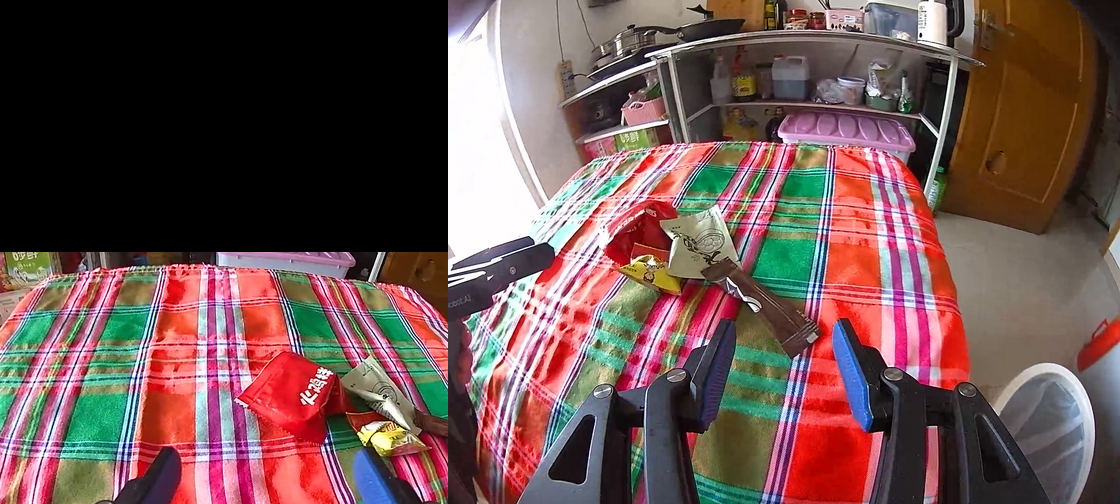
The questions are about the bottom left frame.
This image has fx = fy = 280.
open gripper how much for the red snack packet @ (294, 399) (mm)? Looks like 60 mm.
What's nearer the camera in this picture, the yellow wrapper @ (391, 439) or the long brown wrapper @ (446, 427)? The yellow wrapper, by the look of it.
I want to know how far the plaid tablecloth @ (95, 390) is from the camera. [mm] 188 mm or so.
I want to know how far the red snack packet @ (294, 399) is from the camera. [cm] It's roughly 18.3 cm from the lens.
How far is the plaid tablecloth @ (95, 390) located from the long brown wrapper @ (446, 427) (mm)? Approximately 284 mm.
